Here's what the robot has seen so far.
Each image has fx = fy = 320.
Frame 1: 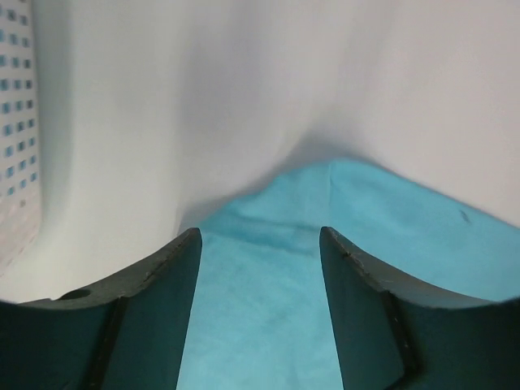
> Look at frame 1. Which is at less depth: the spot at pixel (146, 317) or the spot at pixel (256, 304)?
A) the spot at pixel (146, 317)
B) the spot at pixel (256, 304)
A)
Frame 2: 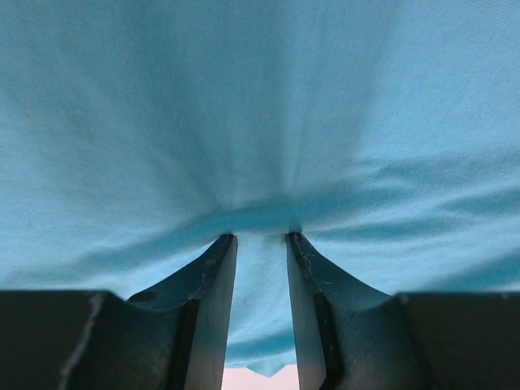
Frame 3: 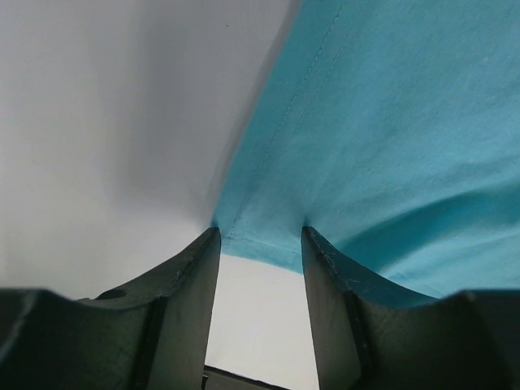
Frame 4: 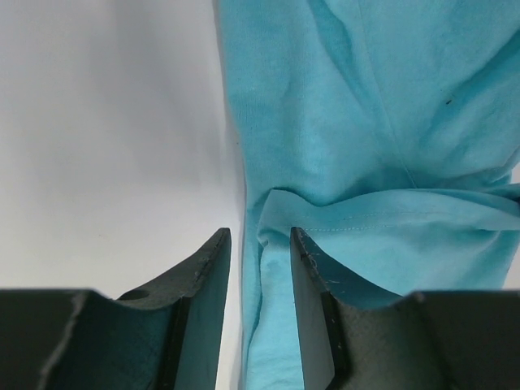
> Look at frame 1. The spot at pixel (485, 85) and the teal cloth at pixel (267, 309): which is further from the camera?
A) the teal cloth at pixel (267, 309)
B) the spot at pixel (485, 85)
A)
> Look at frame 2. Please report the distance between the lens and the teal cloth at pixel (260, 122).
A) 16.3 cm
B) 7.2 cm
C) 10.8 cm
C)
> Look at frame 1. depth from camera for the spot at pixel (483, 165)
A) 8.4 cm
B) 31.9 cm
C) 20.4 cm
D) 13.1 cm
C)
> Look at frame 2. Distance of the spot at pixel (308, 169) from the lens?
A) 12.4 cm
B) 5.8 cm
A)
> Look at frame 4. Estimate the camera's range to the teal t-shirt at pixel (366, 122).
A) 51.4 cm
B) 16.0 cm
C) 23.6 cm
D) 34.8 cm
B)
